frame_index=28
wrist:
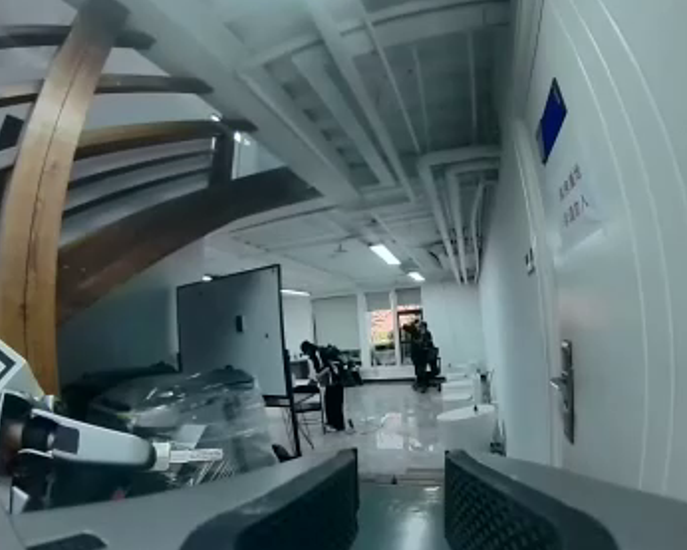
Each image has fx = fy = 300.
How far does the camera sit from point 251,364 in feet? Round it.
7

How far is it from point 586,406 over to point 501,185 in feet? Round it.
5

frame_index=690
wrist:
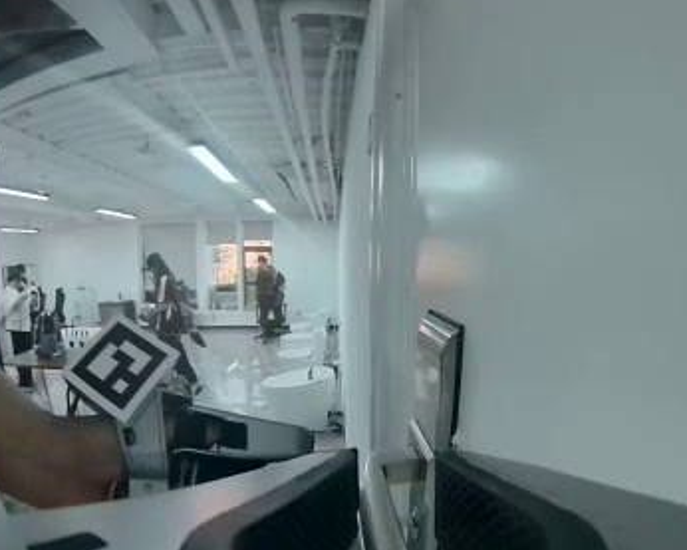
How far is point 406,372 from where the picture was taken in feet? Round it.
1

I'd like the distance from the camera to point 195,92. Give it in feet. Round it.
6

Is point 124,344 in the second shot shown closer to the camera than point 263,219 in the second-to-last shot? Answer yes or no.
yes

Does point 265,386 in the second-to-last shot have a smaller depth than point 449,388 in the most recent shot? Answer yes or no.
no

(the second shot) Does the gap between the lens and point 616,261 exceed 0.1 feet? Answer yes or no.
yes

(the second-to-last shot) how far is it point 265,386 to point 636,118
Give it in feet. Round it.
7

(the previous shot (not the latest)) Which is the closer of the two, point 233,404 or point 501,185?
point 233,404

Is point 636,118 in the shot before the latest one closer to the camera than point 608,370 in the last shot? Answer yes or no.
no

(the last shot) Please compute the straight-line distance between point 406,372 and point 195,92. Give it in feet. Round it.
8

